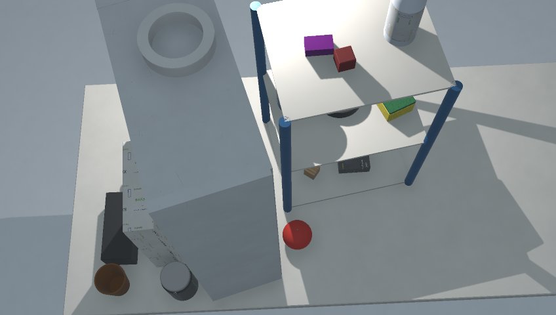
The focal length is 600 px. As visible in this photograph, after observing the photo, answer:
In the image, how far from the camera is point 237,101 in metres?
0.803

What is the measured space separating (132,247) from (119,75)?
61.5cm

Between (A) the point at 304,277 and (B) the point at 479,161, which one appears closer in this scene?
(A) the point at 304,277

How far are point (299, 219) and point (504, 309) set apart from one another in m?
1.190

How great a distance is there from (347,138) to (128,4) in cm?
54.5

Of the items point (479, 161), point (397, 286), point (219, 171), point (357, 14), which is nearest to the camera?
point (219, 171)

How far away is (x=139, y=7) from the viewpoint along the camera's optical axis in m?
0.867

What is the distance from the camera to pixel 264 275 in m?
1.280

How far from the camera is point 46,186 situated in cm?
244.2

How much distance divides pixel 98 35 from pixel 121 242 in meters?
1.635

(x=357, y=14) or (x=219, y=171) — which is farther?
(x=357, y=14)

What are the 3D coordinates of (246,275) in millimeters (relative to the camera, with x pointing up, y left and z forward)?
(-240, 65, 1219)

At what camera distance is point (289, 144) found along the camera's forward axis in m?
1.063

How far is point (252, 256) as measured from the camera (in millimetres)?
1103

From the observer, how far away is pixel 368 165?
56.18 inches

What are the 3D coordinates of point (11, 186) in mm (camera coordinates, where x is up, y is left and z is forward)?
(-117, 1090, 2446)

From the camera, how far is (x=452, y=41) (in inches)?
104.85

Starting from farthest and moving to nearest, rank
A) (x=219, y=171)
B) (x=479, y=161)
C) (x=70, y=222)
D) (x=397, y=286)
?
(x=70, y=222) > (x=479, y=161) > (x=397, y=286) > (x=219, y=171)

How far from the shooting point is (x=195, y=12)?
2.731 ft

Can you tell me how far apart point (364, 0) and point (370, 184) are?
19.61 inches

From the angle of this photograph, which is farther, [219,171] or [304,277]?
[304,277]

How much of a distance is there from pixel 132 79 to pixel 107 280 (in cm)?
67.7

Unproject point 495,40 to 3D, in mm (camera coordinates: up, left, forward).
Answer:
(521, -967, 2660)
